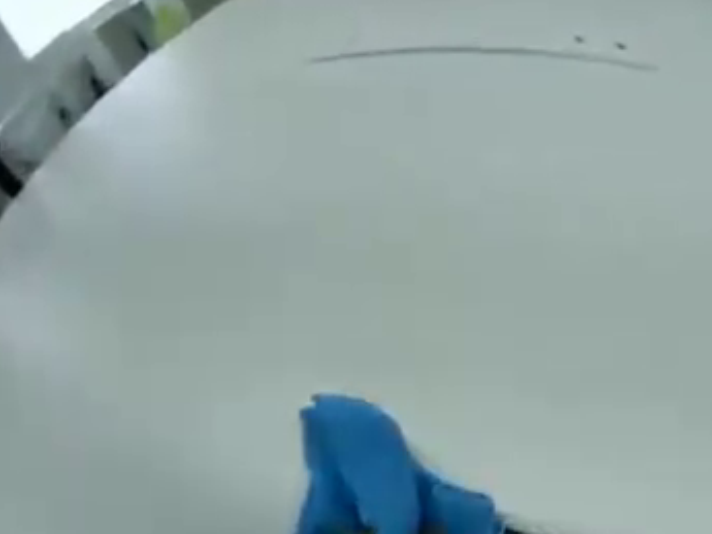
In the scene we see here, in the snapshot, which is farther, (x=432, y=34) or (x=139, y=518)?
(x=432, y=34)

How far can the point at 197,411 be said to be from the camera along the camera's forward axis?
0.173 m

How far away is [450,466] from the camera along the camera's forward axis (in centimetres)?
13.0

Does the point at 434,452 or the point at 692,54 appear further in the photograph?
the point at 692,54

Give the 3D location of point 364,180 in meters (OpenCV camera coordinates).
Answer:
(0.004, -0.047, 0.234)

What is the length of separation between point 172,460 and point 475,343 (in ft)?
0.445

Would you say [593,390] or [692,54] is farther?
[692,54]

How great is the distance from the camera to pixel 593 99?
0.234 meters

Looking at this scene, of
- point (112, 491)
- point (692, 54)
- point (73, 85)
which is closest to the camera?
point (112, 491)

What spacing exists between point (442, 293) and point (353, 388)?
5.2 centimetres

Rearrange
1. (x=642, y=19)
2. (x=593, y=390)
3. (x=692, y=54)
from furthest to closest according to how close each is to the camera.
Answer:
(x=642, y=19), (x=692, y=54), (x=593, y=390)

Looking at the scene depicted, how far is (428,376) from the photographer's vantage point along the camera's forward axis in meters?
0.153

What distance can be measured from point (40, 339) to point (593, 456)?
336 millimetres

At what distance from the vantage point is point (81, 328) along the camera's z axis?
0.782 feet

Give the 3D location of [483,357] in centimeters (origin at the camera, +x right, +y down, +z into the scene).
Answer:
(4.7, 3.2, 15.1)

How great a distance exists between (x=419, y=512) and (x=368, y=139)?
21.4cm

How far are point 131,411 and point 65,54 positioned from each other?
5082mm

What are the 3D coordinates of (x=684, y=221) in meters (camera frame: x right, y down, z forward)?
(0.152, -0.029, 0.162)

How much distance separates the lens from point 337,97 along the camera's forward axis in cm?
30.7

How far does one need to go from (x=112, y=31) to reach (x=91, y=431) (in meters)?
4.679

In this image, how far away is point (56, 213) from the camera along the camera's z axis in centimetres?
37.4

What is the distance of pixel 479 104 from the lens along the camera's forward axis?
254mm

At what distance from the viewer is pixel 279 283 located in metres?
0.204
